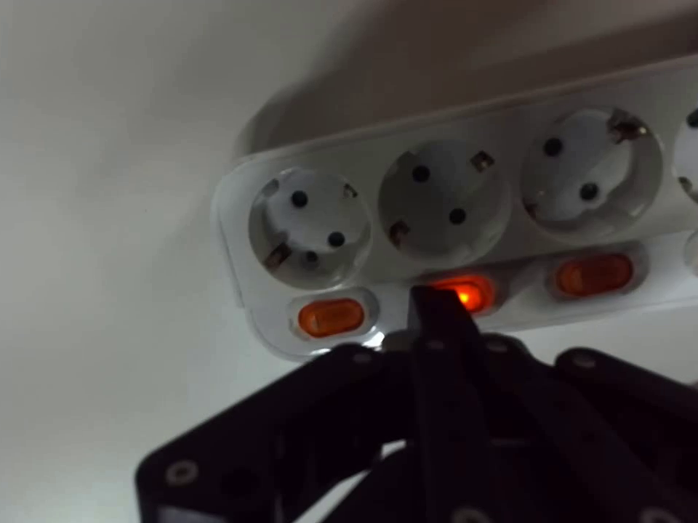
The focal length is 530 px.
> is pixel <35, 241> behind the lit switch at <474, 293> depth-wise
Yes.
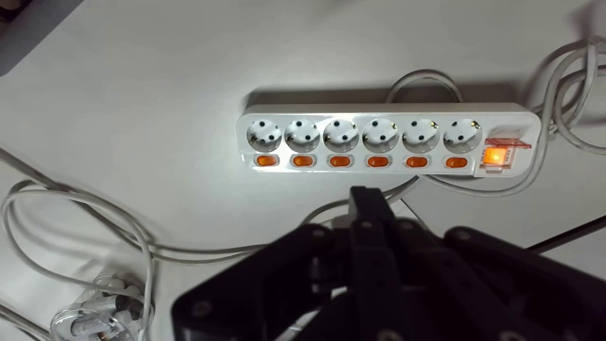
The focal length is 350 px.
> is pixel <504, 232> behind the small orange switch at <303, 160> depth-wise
Yes.
